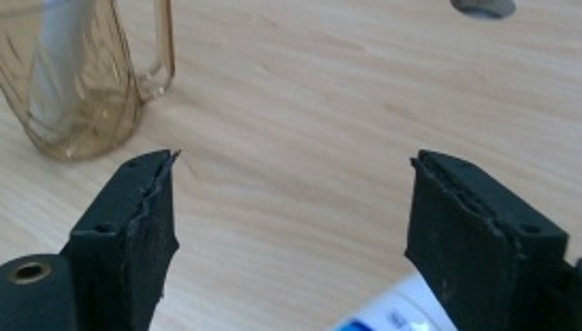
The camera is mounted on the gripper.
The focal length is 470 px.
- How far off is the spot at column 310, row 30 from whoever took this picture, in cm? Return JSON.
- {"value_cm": 35.9}
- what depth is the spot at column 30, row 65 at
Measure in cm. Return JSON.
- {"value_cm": 21.2}
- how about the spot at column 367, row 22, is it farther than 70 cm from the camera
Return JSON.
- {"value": false}
